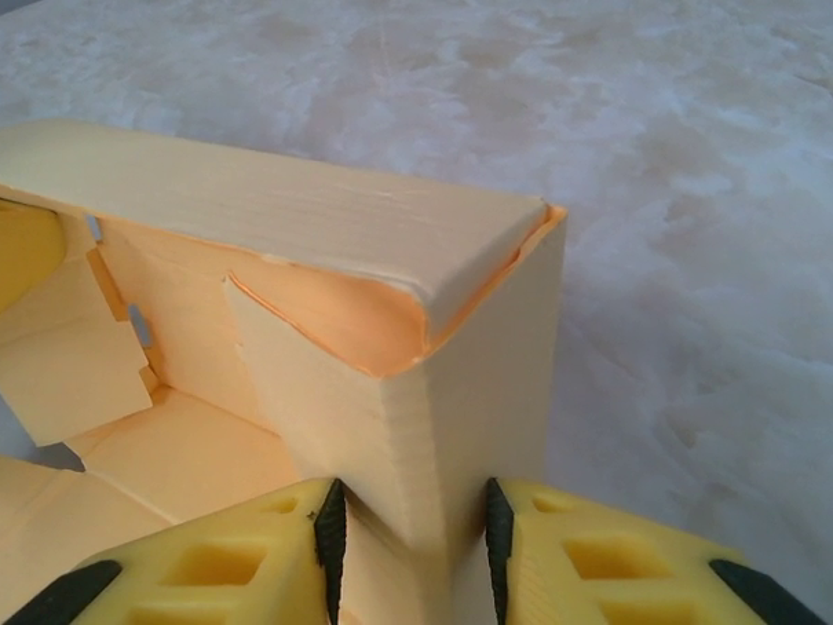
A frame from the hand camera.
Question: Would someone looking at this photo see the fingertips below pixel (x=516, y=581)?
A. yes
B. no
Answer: B

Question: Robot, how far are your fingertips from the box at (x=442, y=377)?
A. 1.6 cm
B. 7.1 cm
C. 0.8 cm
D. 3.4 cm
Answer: D

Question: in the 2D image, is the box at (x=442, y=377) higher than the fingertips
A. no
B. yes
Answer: B

